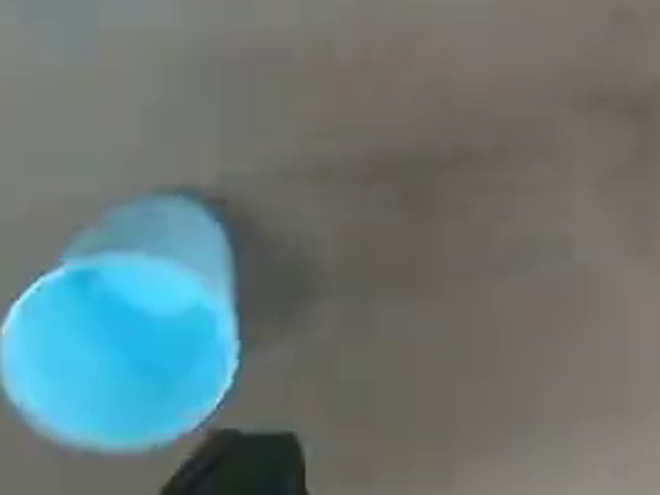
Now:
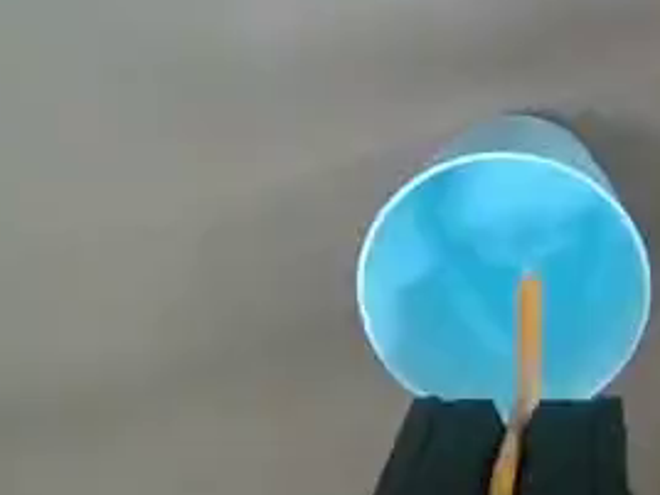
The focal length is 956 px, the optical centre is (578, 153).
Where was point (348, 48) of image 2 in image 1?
[16, 134]
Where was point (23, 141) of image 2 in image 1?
out of view
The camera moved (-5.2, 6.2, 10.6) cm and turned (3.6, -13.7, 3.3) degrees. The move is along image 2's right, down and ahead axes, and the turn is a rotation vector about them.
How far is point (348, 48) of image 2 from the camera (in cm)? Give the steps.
In image 1: (16, 134)
Lens distortion: too large to triangulate
Depth by eye ≈ 30.9 cm
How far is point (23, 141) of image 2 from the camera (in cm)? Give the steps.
In image 1: out of view, so can't triangulate
Depth by eye ≈ 31.4 cm
